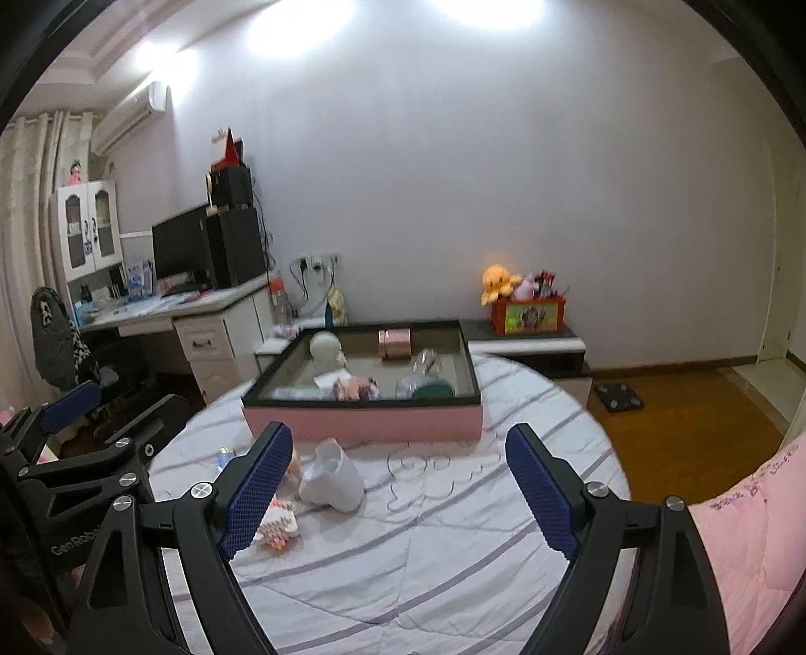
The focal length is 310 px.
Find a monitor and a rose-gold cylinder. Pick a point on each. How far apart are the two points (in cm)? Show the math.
Monitor: pixel (182, 250), depth ~ 134.4 cm
Rose-gold cylinder: pixel (394, 343), depth ~ 47.9 cm
Offset in the image plane ~ 127.7 cm
Depth offset = 134.4 - 47.9 = 86.5 cm
Total distance = sqrt(offset in the image plane**2 + depth offset**2) = sqrt(127.7**2 + 86.5**2) = 154.2 cm
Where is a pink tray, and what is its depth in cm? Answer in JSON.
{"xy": [363, 423], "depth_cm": 31.9}
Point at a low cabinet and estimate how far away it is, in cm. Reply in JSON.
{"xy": [524, 343], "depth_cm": 119.6}
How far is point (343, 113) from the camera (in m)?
1.15
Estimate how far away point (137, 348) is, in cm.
143.5
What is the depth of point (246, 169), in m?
1.19
